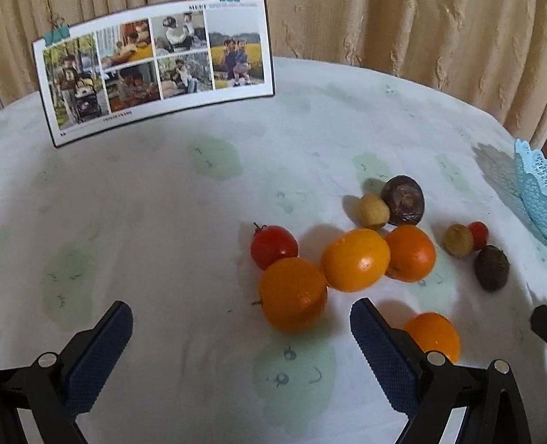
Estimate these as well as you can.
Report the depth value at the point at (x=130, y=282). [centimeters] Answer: The distance between the lens and the point at (x=130, y=282) is 15.3 cm.
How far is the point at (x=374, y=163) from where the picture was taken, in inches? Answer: From the viewpoint of this photo, the point at (x=374, y=163) is 10.3 in away.
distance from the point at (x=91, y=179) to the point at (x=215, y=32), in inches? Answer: As the crow flies, the point at (x=91, y=179) to the point at (x=215, y=32) is 8.9 in.
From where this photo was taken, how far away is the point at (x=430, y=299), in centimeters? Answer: The point at (x=430, y=299) is at a depth of 16.8 cm.
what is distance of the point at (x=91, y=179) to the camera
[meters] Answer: The camera sees the point at (x=91, y=179) at a depth of 0.212 m.
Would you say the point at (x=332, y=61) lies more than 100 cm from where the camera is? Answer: no
